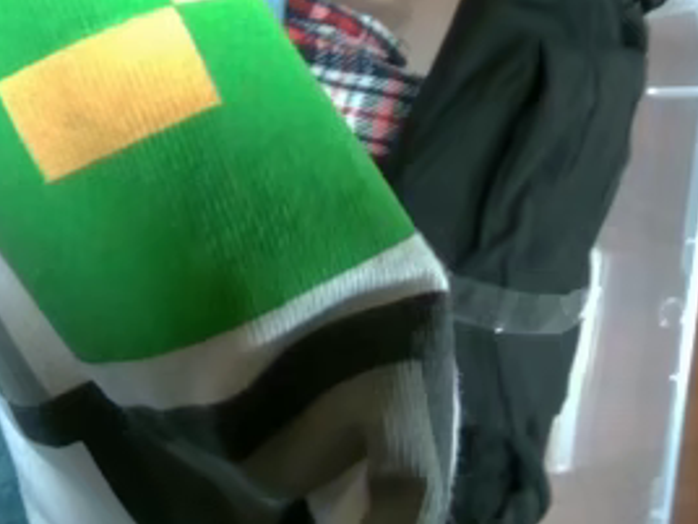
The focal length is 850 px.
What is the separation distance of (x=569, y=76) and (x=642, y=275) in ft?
0.421

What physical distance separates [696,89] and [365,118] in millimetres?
129

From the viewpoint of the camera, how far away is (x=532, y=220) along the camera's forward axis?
22.9 centimetres

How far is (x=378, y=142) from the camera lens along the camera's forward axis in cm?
27.3

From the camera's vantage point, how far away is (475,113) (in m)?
0.213

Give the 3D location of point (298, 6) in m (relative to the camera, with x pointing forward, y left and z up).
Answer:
(0.253, 0.015, 0.077)

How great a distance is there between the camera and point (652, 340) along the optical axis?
31.0cm

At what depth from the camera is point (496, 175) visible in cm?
21.9

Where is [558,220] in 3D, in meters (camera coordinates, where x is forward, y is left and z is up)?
(0.234, -0.059, 0.012)

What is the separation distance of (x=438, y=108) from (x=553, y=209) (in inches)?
1.72

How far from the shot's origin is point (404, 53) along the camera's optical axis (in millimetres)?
287

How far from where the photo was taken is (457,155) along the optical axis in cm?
21.7

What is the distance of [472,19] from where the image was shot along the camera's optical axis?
21.1 centimetres

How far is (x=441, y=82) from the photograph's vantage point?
219 millimetres

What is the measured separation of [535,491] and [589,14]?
0.133 meters

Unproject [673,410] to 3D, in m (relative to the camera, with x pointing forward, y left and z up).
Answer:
(0.303, -0.117, -0.054)
